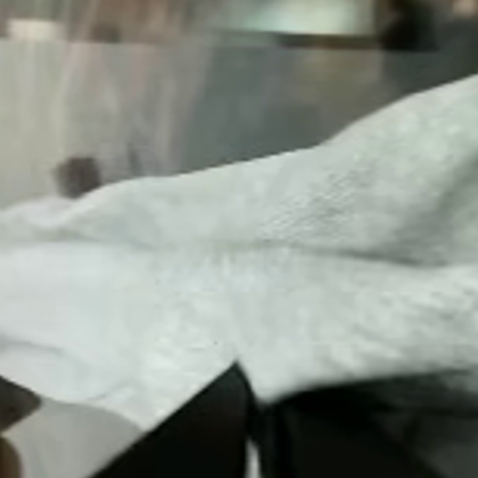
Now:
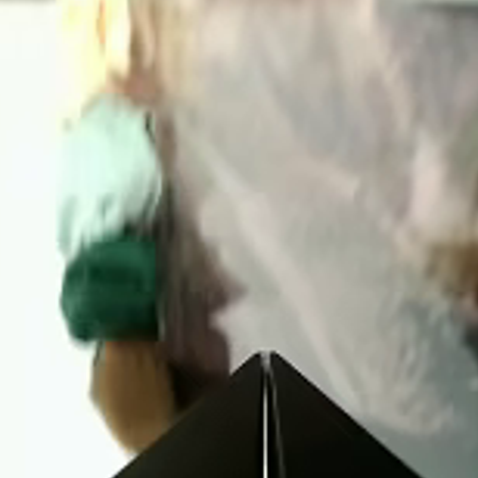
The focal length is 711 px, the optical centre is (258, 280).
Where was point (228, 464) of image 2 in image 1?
on the gripper
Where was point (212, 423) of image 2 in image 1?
on the gripper
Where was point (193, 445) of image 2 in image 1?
on the gripper
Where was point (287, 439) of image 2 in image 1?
on the gripper
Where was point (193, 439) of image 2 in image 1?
on the gripper
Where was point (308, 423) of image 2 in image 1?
on the gripper
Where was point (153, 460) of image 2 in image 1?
on the gripper
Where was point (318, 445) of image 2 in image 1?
on the gripper
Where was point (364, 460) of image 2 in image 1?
on the gripper
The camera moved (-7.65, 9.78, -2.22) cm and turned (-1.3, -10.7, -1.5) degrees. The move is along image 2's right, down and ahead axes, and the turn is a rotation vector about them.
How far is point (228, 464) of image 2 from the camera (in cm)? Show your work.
Match in image 1: it moves with the camera, so can't triangulate
Estimated depth ≈ 13.3 cm
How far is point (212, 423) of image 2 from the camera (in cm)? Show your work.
Match in image 1: it moves with the camera, so can't triangulate
Estimated depth ≈ 15.0 cm
